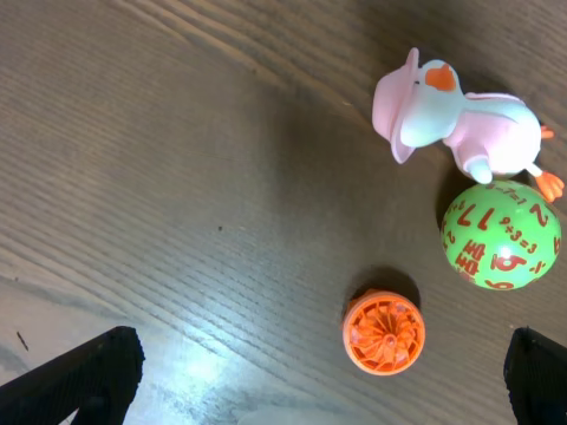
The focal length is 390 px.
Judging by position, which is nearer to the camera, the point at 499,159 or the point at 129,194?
the point at 499,159

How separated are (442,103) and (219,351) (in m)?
0.211

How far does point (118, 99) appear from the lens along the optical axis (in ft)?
0.863

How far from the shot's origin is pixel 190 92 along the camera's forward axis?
262 millimetres

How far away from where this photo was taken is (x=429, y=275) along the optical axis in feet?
0.847

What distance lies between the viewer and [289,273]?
26.0 cm

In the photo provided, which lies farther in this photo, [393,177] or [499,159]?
[393,177]

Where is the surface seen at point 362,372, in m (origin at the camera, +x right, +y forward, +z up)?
(0.054, 0.259, -0.110)

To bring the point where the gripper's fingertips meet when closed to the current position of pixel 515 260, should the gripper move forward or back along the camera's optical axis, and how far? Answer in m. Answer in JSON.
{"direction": "forward", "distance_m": 0.100}

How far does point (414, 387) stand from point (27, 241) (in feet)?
0.908

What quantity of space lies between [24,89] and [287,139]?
0.175 meters

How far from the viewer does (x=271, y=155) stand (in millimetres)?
261

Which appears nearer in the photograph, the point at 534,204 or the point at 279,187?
the point at 534,204

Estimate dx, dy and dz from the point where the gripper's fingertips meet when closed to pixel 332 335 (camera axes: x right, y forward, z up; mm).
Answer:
(26, 164, -50)

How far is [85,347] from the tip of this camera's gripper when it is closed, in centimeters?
5.0

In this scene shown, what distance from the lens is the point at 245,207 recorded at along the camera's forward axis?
26.1 cm

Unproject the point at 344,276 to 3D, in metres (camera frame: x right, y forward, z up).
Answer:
(0.042, 0.259, -0.044)

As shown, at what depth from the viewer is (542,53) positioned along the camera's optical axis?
25.7 centimetres

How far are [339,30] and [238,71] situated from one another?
0.075 metres

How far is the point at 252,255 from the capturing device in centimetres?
26.1

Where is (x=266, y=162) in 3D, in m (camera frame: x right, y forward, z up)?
(-0.011, 0.261, 0.034)

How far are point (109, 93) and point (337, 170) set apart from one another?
15.9 cm

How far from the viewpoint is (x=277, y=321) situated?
0.260 meters

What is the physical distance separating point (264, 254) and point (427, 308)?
4.67 inches

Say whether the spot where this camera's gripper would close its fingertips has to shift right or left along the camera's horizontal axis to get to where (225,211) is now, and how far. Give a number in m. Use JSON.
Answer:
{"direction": "left", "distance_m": 0.046}
